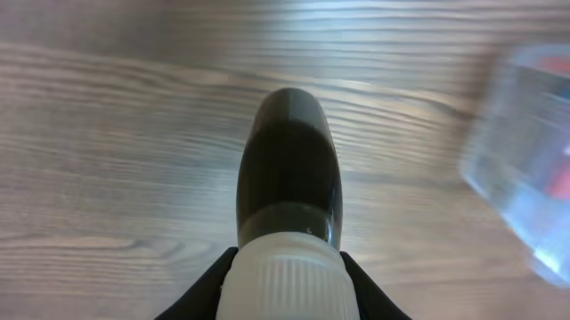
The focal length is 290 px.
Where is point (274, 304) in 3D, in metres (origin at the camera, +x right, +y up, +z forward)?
(-0.002, -0.030, 0.060)

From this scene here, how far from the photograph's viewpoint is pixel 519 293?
1.091ft

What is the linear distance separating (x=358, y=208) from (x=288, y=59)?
14.3cm

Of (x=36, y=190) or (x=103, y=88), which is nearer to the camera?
(x=103, y=88)

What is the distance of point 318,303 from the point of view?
0.06 m

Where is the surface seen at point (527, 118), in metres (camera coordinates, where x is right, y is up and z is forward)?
(0.160, 0.028, 0.189)

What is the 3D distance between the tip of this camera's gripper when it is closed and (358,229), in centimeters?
19.1

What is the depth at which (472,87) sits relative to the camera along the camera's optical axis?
21.0 cm

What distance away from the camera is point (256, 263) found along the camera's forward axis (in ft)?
0.23

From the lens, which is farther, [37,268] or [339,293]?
[37,268]

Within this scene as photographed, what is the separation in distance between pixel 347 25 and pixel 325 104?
0.177 ft

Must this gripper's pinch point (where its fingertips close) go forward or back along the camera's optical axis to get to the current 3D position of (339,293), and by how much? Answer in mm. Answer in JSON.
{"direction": "back", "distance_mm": 32}

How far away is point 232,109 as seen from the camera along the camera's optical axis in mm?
209

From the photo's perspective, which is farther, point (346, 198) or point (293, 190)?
point (346, 198)

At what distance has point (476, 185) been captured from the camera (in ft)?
0.83

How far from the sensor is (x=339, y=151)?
22.9cm

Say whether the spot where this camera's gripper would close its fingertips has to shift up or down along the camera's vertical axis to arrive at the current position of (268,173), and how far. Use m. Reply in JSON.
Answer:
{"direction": "up", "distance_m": 0.030}

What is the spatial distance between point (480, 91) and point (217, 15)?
193 mm

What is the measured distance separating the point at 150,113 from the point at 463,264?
0.33 meters

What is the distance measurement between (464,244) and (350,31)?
24.1 centimetres

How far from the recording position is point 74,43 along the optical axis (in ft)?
0.60

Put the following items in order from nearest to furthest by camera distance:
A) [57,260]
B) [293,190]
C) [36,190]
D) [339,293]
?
[339,293]
[293,190]
[36,190]
[57,260]

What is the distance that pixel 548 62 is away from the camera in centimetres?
20.4

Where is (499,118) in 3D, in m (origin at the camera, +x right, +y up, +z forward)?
(0.161, 0.032, 0.216)

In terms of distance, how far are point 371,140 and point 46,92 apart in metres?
0.23

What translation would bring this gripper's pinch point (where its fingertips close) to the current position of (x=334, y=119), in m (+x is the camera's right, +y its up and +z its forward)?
(0.037, 0.065, 0.121)

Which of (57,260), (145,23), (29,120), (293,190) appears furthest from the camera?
(57,260)
